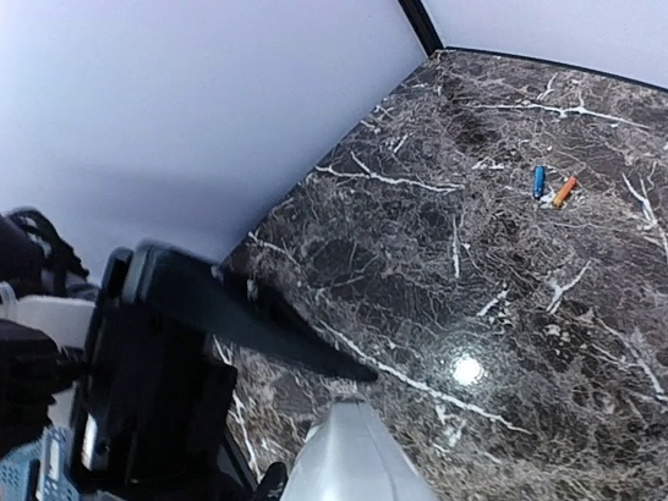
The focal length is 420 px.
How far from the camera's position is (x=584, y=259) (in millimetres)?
369

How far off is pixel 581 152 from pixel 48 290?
53.3cm

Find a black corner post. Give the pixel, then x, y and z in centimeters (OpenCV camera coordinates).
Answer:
[412, 7], at (15.4, -47.8, 72.1)

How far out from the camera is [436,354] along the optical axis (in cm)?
40.2

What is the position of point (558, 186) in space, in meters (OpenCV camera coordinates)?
(0.258, -0.076, 0.433)

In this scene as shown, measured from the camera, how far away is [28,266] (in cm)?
15.8

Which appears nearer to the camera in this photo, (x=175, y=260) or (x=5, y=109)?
(x=175, y=260)

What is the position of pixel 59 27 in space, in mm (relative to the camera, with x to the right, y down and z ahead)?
(-392, -324, 454)

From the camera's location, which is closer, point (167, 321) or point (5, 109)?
point (167, 321)

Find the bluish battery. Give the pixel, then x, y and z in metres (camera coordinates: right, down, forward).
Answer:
(540,182), at (0.239, -0.080, 0.444)

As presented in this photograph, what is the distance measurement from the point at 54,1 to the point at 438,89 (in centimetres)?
62.4

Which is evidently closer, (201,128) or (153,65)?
(153,65)

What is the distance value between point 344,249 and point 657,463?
1.444ft

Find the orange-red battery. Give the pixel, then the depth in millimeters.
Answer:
(564, 191), 415 millimeters

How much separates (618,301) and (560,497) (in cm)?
18.4

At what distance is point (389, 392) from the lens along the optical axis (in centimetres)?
40.4

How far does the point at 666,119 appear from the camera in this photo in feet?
1.28

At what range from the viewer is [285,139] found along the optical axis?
72.6 cm

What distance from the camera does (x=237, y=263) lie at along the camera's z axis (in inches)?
26.55

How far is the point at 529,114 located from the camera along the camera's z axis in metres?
0.52
